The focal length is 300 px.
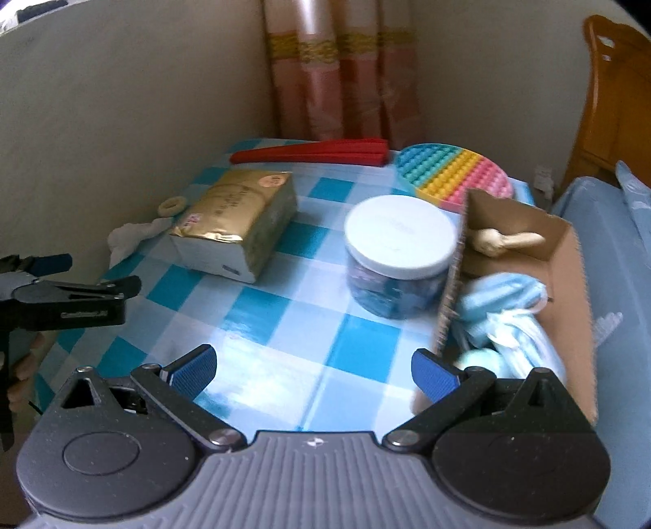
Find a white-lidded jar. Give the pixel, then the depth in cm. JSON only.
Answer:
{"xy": [399, 261], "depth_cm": 22.8}

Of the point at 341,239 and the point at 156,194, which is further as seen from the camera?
the point at 156,194

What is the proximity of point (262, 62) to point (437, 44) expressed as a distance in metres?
0.667

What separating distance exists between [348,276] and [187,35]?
18.34 inches

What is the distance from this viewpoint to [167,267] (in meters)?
0.346

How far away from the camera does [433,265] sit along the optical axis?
0.735ft

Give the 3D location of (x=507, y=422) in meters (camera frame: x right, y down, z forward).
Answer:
(0.044, 0.033, 0.054)

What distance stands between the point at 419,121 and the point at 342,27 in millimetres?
619

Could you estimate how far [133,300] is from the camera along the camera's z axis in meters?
0.315

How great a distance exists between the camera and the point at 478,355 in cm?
18.8

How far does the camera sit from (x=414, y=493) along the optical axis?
0.040 metres

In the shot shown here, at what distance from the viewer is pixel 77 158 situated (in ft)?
0.870

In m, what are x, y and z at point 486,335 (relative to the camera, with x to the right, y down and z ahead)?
(0.134, 0.044, 0.208)

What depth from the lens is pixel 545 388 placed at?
0.226 ft

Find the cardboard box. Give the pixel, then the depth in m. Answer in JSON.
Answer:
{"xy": [570, 285], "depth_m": 0.220}

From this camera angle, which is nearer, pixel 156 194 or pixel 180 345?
pixel 180 345

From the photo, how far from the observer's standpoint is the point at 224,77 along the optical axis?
0.465 metres

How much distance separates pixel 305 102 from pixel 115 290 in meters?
0.597

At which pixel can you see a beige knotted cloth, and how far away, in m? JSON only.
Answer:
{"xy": [505, 240], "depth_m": 0.279}

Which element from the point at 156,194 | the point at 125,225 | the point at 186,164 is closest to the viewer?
the point at 125,225
